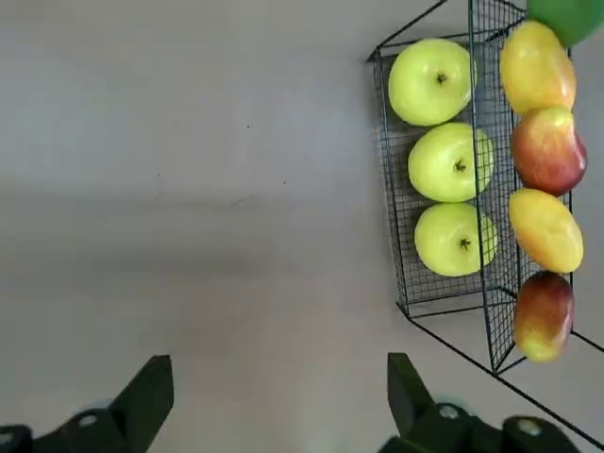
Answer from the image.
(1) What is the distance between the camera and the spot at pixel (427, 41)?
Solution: 45.6 centimeters
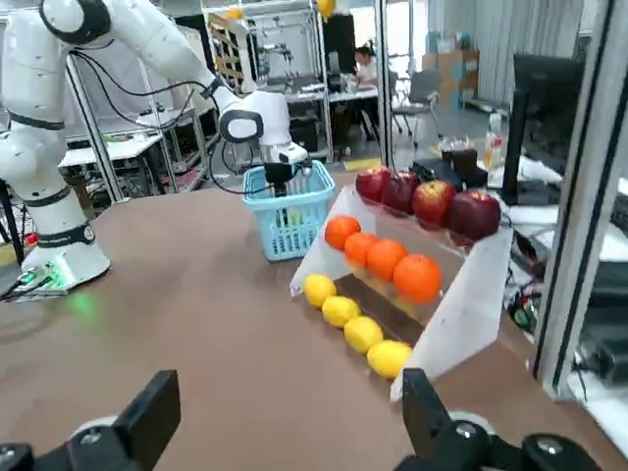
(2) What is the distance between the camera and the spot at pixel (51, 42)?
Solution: 77.7 centimeters
